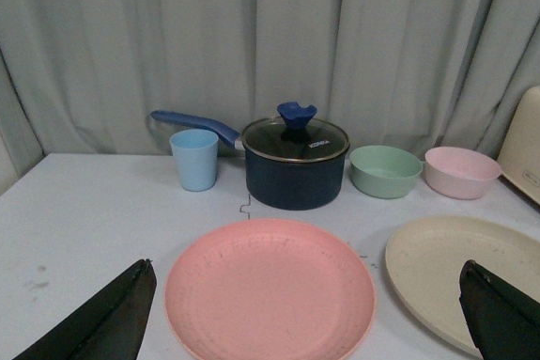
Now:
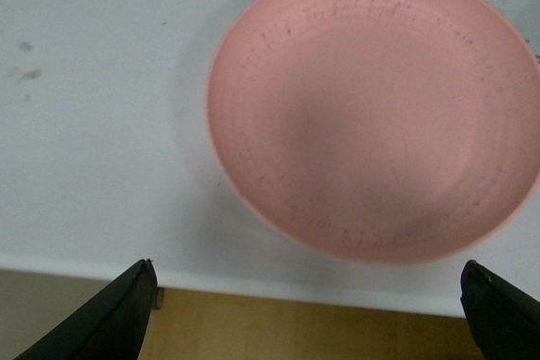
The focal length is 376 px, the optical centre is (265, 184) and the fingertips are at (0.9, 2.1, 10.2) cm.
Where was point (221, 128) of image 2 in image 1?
[173, 310]
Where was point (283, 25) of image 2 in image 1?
[217, 252]
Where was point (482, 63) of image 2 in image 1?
[338, 268]
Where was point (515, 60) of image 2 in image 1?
[354, 265]
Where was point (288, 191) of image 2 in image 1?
[217, 348]
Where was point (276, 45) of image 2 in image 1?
[213, 263]
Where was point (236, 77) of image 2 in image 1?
[185, 280]
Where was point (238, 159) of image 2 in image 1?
[183, 328]
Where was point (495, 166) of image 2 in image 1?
[353, 324]
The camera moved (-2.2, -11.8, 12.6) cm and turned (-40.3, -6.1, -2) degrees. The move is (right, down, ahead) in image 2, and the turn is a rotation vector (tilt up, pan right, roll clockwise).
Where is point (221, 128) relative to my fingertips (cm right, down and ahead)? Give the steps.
Match in image 1: (173, 310)
Lens distortion: small
Without the rotation = (173, 310) rotated by (40.3, 6.1, 2) degrees = (215, 31)
Disparity in y = 31 - 128 = -97 px
Pixels from centre = 31 - 184 = -153 px
Depth = (focal length * move down - pixels from centre * move ahead) / disparity = (376 * (-11.8) - (-153) * 12.6) / (-97) = (-4436.8 - (-1927.8)) / (-97) = -2509 / (-97) = 25.9 cm
Right of the camera = (x - centre x) * depth / focal length = (221 - 265) * 25.9 / 376 = -3.0 cm
Down from the camera = (y - centre y) * depth / focal length = (128 - 184) * 25.9 / 376 = -3.9 cm
Offset = (right, down, depth) - fingertips = (-3.0, -3.9, 25.9) - (0.9, 2.1, 10.2) = (-3.9, -6.0, 15.7) cm
Is that point where the fingertips would close? no
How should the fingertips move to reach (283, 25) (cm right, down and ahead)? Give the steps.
Match in image 1: (217, 252)
Lens distortion: small
Without the rotation = (217, 252) rotated by (40.3, 6.1, 2) degrees = (258, -34)
Disparity in y = -34 - 25 = -59 px
Pixels from centre = -34 - 184 = -218 px
Depth = (focal length * move down - pixels from centre * move ahead) / disparity = (376 * (-11.8) - (-218) * 12.6) / (-59) = (-4436.8 - (-2746.8)) / (-59) = -1690 / (-59) = 28.6 cm
Right of the camera = (x - centre x) * depth / focal length = (283 - 265) * 28.6 / 376 = 1.4 cm
Down from the camera = (y - centre y) * depth / focal length = (25 - 184) * 28.6 / 376 = -12.1 cm
Offset = (right, down, depth) - fingertips = (1.4, -12.1, 28.6) - (0.9, 2.1, 10.2) = (0.5, -14.2, 18.4) cm
Is that point where the fingertips would close? no
